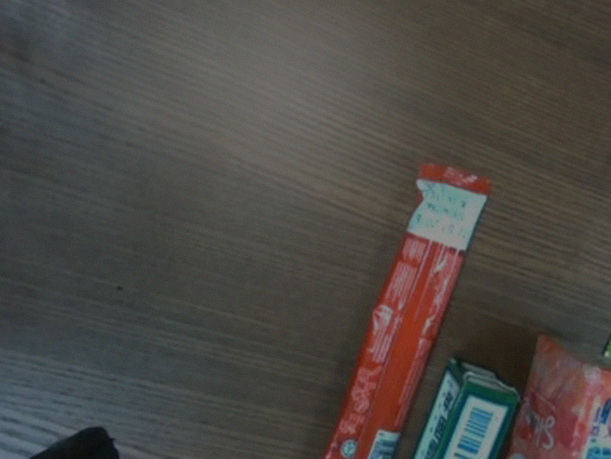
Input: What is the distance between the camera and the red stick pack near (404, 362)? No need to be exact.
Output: Roughly 235 mm.
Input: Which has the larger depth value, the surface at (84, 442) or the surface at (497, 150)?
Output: The surface at (497, 150).
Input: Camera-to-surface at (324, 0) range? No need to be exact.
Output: Roughly 234 mm.
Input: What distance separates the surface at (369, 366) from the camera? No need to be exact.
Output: Roughly 234 mm.
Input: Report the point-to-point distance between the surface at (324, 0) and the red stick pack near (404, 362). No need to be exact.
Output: Roughly 152 mm.
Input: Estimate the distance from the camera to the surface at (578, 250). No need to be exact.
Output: Roughly 241 mm.
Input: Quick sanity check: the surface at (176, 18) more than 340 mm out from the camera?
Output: No.
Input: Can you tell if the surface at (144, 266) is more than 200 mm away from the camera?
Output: Yes.
